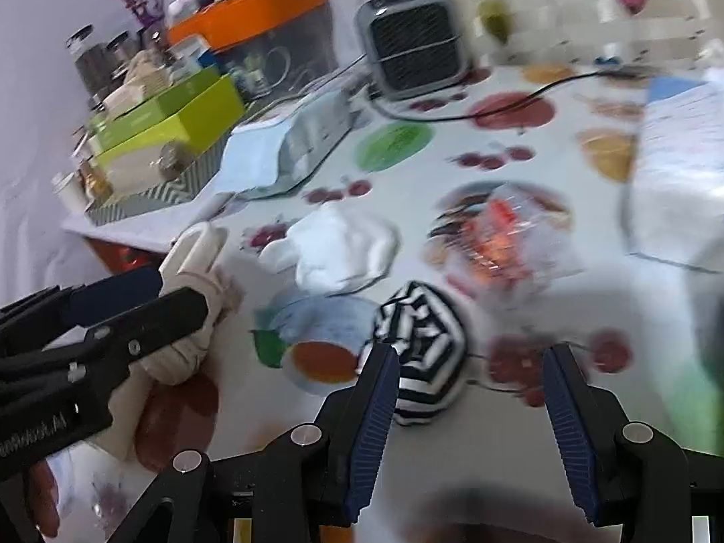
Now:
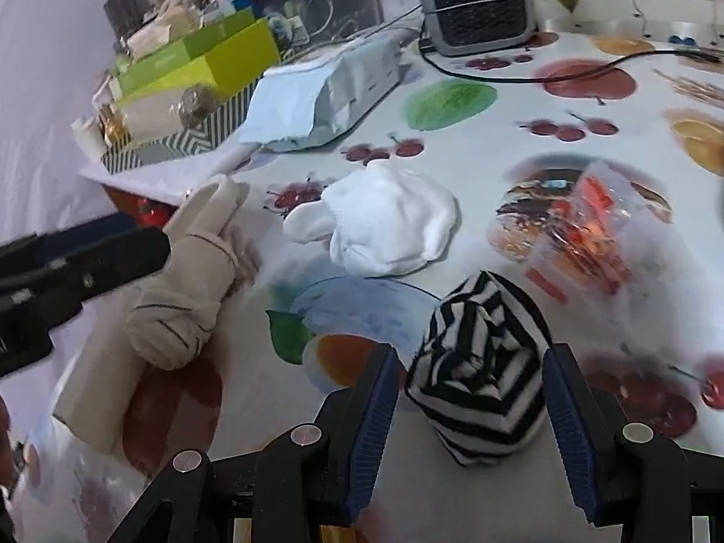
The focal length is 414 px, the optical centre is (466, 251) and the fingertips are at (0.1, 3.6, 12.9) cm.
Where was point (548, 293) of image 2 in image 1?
[461, 292]
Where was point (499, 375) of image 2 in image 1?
[423, 354]
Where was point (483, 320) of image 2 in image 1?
[408, 315]
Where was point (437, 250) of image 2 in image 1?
[378, 269]
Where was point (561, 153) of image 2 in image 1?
[482, 181]
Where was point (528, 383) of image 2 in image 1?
[447, 360]
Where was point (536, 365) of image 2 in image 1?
[453, 346]
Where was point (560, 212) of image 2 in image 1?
[468, 230]
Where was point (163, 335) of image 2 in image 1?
[170, 355]
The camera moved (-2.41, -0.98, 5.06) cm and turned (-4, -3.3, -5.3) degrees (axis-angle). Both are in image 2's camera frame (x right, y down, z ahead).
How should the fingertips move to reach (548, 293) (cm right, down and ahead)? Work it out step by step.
Same point in image 1: (461, 292)
Lens distortion: small
Without the rotation = (461, 292) rotated by (4, 3.3, 5.3) degrees = (482, 263)
Shift in x = 482 - 548 = -66 px
Pixels from centre = 482 - 466 = 16 px
Depth = (focal length * move right - pixels from centre * move ahead) / shift = (414 * (-2.41) - 16 * 5.06) / (-66) = (-997.74 - 80.96) / (-66) = -1078.7 / (-66) = 16.3 cm
Right of the camera = (x - centre x) * depth / focal length = (548 - 466) * 16.3 / 414 = 3.2 cm
Down from the camera = (y - centre y) * depth / focal length = (293 - 251) * 16.3 / 414 = 1.7 cm
Offset = (right, down, depth) - fingertips = (3.2, 1.7, 16.3) - (0.1, 3.6, 12.9) = (3.1, -1.9, 3.4) cm
Between the fingers? no
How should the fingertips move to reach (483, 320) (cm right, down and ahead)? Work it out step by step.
Same point in image 1: (408, 315)
Lens distortion: small
Without the rotation = (408, 315) rotated by (4, 3.3, 5.3) degrees = (428, 281)
Shift in x = 428 - 483 = -55 px
Pixels from centre = 428 - 466 = -38 px
Depth = (focal length * move right - pixels from centre * move ahead) / shift = (414 * (-2.41) - (-38) * 5.06) / (-55) = (-997.74 - (-192.28)) / (-55) = -805.46 / (-55) = 14.6 cm
Right of the camera = (x - centre x) * depth / focal length = (483 - 466) * 14.6 / 414 = 0.6 cm
Down from the camera = (y - centre y) * depth / focal length = (320 - 251) * 14.6 / 414 = 2.4 cm
Offset = (right, down, depth) - fingertips = (0.6, 2.4, 14.6) - (0.1, 3.6, 12.9) = (0.5, -1.2, 1.7) cm
Between the fingers? no
